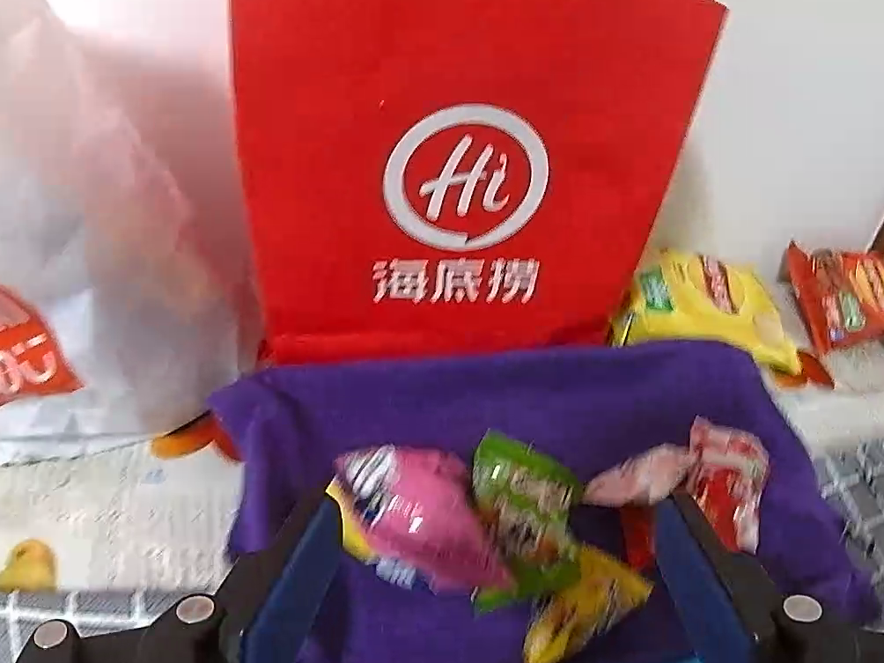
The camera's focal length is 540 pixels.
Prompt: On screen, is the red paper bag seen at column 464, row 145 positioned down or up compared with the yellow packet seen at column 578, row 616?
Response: up

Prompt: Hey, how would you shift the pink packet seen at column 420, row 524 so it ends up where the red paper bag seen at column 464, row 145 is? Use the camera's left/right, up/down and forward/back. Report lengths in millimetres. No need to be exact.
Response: 18 to the right, then 176 up, then 21 forward

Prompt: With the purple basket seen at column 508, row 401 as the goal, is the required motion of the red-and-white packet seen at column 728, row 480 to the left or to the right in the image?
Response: left

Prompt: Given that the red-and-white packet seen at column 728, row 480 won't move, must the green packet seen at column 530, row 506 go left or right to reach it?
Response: right

